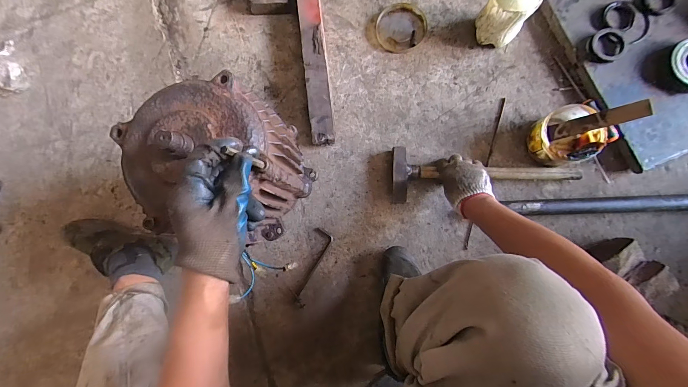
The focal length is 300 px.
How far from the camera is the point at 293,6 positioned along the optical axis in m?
0.69

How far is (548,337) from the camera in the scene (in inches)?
8.40

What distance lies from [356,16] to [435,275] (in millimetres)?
640

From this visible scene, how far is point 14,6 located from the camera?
77.6 centimetres

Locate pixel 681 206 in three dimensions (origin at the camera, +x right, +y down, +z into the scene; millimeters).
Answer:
(684, 26, 610)

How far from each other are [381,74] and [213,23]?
431 millimetres

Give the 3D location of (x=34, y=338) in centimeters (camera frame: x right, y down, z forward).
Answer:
(-70.9, 33.2, 68.9)

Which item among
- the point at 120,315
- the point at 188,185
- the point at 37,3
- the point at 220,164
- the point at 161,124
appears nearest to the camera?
the point at 188,185

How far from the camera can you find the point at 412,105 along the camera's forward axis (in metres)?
0.69

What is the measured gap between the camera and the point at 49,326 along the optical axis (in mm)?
691

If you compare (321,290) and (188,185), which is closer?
(188,185)

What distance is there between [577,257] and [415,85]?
1.582 ft

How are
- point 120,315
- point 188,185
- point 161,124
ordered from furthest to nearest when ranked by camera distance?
point 120,315 → point 161,124 → point 188,185

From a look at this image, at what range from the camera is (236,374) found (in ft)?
2.10

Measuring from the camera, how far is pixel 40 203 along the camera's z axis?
2.333ft

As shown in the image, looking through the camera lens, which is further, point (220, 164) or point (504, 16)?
point (504, 16)

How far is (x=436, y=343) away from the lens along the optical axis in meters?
0.28

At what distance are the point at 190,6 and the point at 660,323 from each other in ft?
3.30

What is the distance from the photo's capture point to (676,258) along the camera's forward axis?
2.117 ft

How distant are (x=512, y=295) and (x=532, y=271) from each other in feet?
0.11

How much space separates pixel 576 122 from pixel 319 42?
0.57 m

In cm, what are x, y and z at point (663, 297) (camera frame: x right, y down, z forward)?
(60.0, 19.5, 56.4)

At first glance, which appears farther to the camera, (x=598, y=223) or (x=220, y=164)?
(x=598, y=223)
